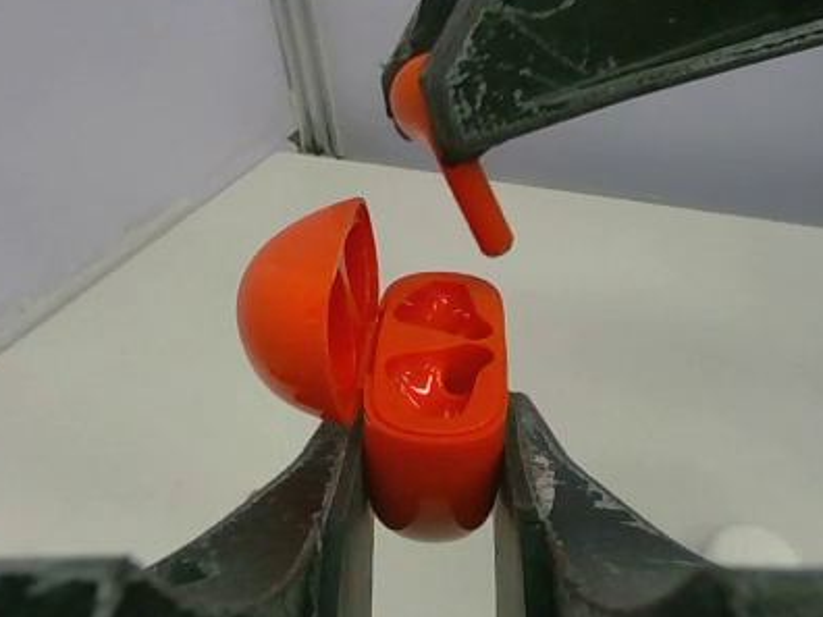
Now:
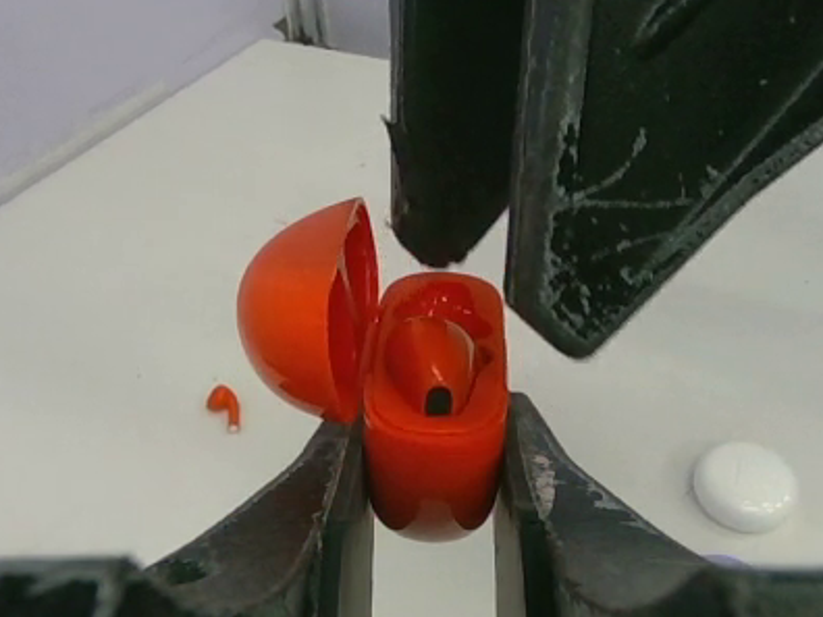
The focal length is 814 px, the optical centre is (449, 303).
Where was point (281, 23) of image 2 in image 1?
[294, 136]
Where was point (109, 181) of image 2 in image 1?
[140, 296]
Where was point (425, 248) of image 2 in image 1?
moved
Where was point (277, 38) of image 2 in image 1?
[291, 150]
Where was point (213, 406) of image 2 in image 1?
hidden
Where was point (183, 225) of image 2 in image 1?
[212, 335]
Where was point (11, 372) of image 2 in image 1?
[58, 485]
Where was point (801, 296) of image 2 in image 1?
[795, 378]
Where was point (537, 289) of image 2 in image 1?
moved
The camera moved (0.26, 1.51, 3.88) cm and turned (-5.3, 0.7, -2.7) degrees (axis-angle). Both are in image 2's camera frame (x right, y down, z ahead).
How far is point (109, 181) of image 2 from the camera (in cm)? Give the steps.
In image 1: (140, 296)
Lens distortion: small
With the camera's turn undone = (140, 296) rotated by (5.3, -0.7, 2.7) degrees = (129, 205)
Shift in y = 205 - 181 = 24 px
Pixels from centre = 205 - 303 = -98 px
Depth = (focal length * move down - pixels from centre * move ahead) / shift = (814 * 1.51 - (-98) * 3.88) / 24 = (1229.14 - (-380.24)) / 24 = 1609.38 / 24 = 67.1 cm
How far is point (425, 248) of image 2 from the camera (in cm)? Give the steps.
In image 1: it moved, so can't triangulate
Estimated depth: about 13.8 cm
